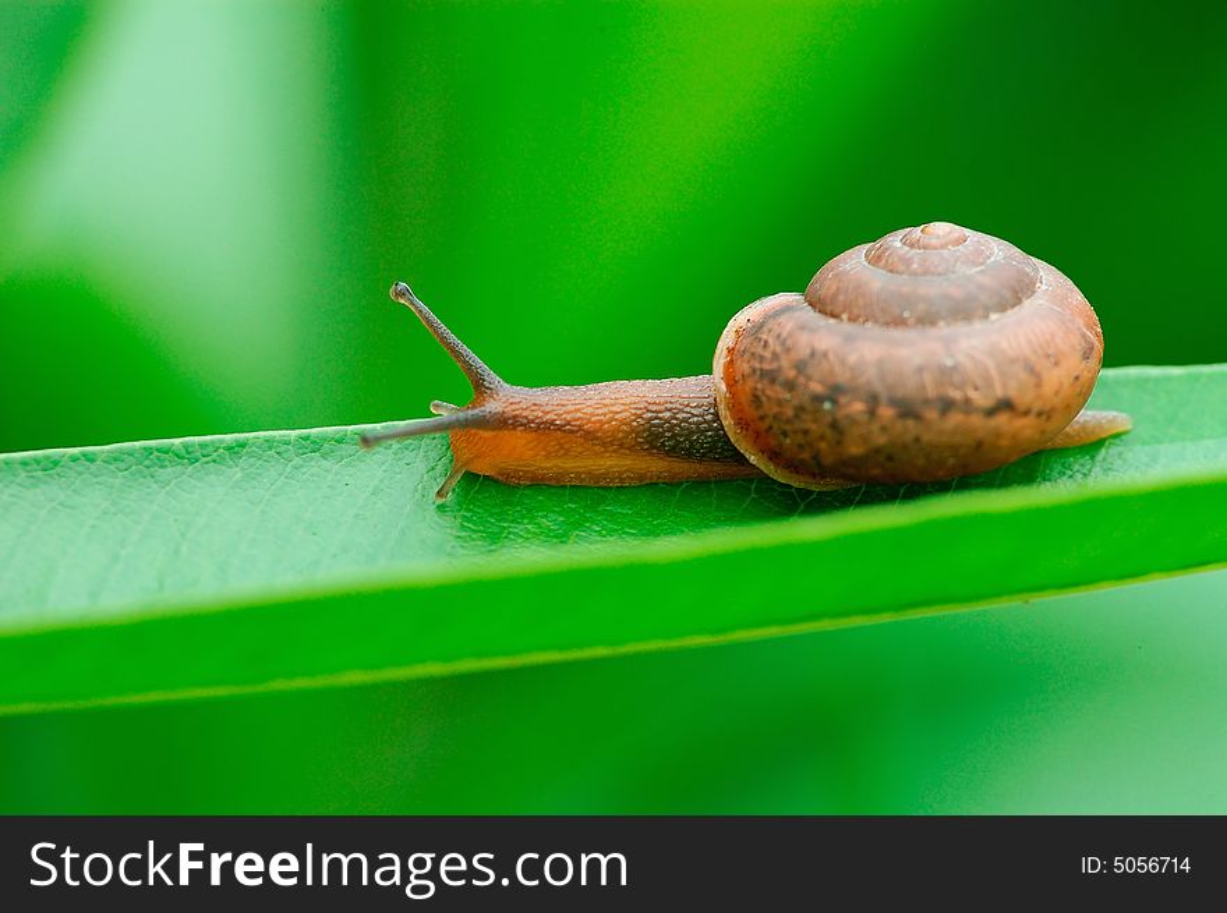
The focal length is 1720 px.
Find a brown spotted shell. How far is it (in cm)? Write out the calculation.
Pixel: (909, 361)
Edges: (717, 400), (1096, 325)
Span in pixels = sqrt((1096 - 717)^2 + (400 - 325)^2) = 386 px
Real span ≈ 1.6 cm
Depth = focal length * real span / span in pixels = 1720 * 1.6 / 386 = 7.1 cm
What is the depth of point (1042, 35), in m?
0.085
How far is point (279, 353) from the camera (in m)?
0.084
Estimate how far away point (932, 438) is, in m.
0.070
